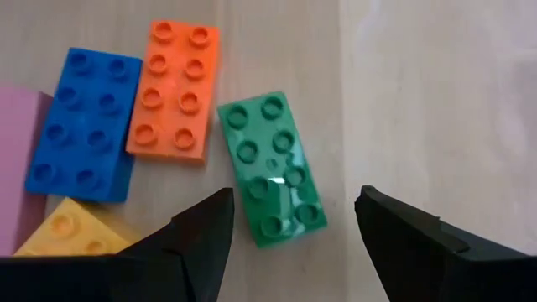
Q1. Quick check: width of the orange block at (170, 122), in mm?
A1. 32 mm

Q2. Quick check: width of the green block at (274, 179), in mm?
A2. 31 mm

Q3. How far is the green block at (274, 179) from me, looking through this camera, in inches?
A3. 4.6 in

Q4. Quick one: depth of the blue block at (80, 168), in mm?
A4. 108 mm

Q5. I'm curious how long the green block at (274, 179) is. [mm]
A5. 63 mm

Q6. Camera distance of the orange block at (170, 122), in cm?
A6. 11.6 cm

